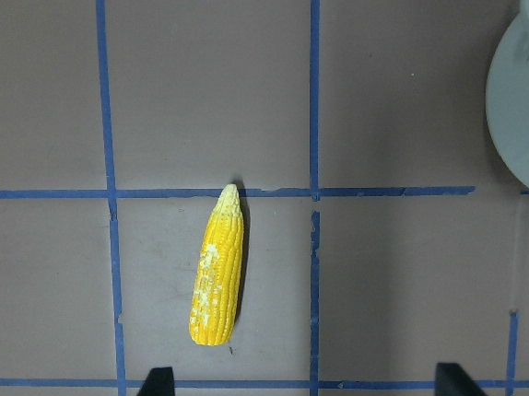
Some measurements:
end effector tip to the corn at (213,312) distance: 323 mm.
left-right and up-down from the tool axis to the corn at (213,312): Left: 75 mm, down: 77 mm.
